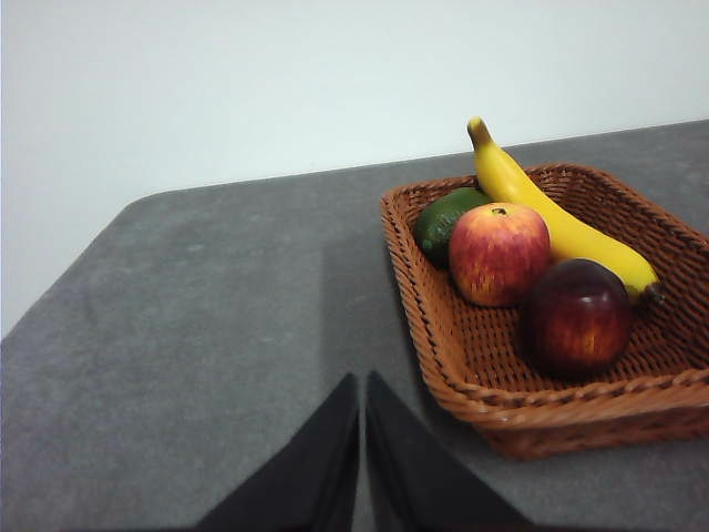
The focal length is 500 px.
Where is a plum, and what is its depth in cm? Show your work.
Location: (576, 314)
Opposite edges: (541, 368), (612, 274)
Size in the image = sqrt((612 - 541)^2 + (368 - 274)^2) = 118 px
Physical size ≈ 6.7 cm
Depth = focal length * physical size / size in the image = 500 * 6.7 / 118 = 28.4 cm
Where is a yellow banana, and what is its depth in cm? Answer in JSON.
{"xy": [554, 216], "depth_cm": 38.2}
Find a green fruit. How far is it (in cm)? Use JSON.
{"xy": [443, 217], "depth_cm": 39.9}
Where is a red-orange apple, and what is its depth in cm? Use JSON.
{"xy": [499, 253], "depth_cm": 32.9}
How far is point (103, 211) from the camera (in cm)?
73.2
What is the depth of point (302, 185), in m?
0.688
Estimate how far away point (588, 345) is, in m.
0.269
